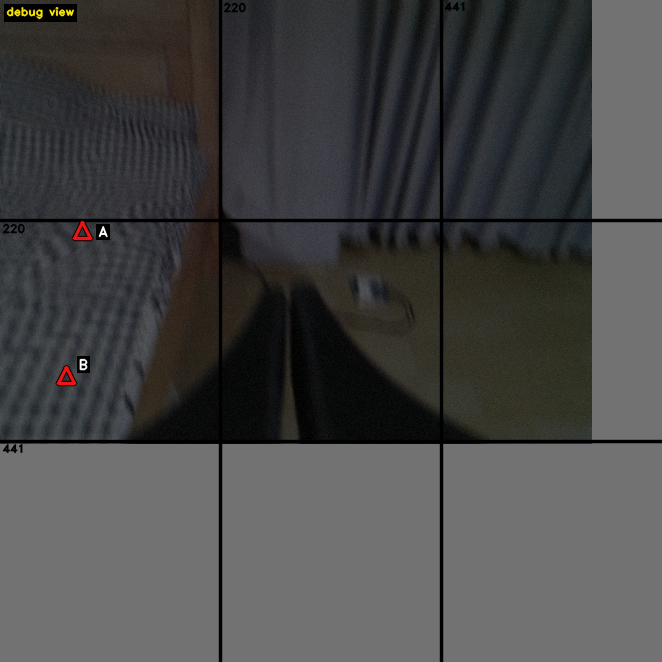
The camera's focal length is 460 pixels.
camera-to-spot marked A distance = 0.8 meters
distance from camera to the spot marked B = 0.6 meters
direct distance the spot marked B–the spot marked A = 0.3 meters
